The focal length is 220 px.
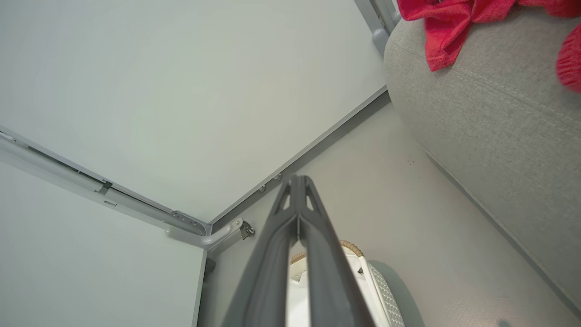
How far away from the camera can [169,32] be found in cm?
54.5

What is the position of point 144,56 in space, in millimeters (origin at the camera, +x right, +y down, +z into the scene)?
(-377, -275, 570)

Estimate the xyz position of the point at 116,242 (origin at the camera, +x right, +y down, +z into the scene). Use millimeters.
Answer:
(-525, 242, 663)

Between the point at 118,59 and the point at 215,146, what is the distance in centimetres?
34.7

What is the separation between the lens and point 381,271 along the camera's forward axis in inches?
19.11

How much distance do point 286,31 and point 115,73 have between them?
0.469 metres

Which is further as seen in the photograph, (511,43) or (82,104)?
(82,104)

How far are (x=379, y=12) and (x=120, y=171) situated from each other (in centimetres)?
95.9

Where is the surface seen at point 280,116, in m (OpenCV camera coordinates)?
(-0.029, -0.148, 0.722)

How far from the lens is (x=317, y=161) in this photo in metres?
0.843

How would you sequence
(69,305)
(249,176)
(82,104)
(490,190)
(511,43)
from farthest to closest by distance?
(249,176)
(82,104)
(69,305)
(490,190)
(511,43)

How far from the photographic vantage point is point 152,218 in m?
0.796

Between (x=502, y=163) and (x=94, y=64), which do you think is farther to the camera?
(x=94, y=64)

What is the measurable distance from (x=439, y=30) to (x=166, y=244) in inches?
36.17

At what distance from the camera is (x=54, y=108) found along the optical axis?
0.608 meters

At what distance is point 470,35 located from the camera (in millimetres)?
228

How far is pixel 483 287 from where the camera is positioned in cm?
36.1

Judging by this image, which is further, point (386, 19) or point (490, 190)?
point (386, 19)

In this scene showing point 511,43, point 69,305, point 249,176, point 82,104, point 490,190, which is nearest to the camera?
point 511,43

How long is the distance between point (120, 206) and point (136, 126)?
0.921ft

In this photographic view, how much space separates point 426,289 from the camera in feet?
1.360

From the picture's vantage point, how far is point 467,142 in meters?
0.245

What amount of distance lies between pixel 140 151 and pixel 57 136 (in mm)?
237
